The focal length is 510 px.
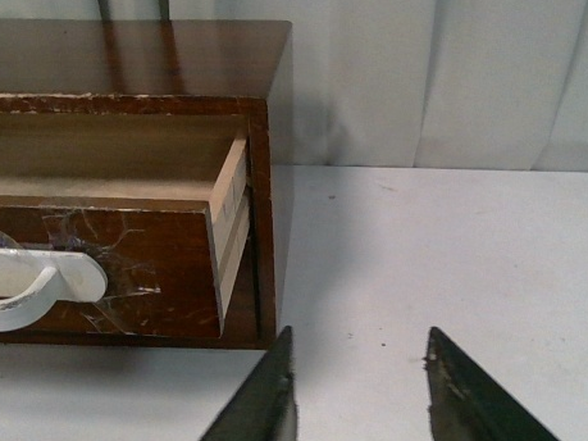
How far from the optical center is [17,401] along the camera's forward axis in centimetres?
37.7

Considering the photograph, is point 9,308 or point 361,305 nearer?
point 9,308

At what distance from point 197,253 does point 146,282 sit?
0.033 m

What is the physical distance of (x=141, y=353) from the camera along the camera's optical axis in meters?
0.416

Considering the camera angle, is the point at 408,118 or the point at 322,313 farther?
the point at 408,118

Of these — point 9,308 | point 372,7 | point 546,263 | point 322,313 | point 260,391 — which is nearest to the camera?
point 260,391

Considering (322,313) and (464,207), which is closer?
(322,313)

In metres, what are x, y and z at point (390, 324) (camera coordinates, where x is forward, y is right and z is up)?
(0.444, 0.084, -0.091)

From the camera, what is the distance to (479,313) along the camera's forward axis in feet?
1.496

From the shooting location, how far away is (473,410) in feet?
0.245

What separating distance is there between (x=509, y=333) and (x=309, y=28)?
394 millimetres

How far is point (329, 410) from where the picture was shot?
1.204ft

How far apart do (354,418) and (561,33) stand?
492 mm

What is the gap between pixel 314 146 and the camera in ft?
2.225

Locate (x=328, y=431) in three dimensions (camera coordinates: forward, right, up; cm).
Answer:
(35.2, 2.4, -14.7)

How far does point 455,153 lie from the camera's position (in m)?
0.671

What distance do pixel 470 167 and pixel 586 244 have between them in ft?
0.613

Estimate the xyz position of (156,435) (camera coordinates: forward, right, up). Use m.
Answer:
(0.351, -0.094, -0.148)

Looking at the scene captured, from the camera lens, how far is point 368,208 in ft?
2.008

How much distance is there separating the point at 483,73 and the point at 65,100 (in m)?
0.481

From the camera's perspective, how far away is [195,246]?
0.773 feet

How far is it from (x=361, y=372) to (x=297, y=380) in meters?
0.051

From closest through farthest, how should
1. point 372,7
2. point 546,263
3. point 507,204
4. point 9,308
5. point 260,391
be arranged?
point 260,391 < point 9,308 < point 546,263 < point 372,7 < point 507,204
